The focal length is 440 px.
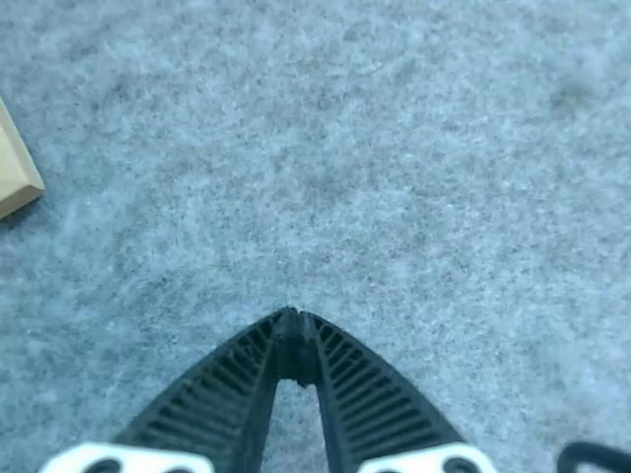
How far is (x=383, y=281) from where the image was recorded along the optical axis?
0.14 metres

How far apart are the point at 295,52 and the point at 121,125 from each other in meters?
0.06

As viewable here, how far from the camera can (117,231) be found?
0.14 m

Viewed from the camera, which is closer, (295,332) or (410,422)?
(410,422)

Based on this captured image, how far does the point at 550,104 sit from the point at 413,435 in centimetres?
11.1

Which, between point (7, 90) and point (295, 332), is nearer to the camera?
point (295, 332)

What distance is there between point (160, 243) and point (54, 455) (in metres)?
0.07

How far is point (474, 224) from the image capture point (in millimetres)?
137

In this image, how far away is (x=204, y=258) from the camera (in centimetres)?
13.8

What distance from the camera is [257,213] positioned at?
14.0cm

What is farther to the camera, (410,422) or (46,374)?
(46,374)

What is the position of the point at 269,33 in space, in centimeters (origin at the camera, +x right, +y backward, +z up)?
(-1.9, -14.9, 6.8)

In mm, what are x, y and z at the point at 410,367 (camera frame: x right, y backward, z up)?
(25, -132, -39)

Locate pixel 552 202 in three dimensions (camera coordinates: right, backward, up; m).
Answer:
(0.069, -0.136, 0.010)

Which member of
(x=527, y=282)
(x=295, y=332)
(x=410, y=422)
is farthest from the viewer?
(x=527, y=282)

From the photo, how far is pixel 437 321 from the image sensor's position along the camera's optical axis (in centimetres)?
13.4

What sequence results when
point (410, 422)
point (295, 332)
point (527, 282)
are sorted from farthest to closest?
point (527, 282), point (295, 332), point (410, 422)

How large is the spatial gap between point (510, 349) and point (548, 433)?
2.5cm

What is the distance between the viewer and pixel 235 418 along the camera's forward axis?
0.09 metres

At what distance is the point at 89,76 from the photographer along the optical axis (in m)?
0.15

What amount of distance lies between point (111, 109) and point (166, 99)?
0.02m

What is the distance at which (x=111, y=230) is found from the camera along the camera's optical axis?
14.1 centimetres

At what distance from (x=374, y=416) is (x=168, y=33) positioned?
137 mm
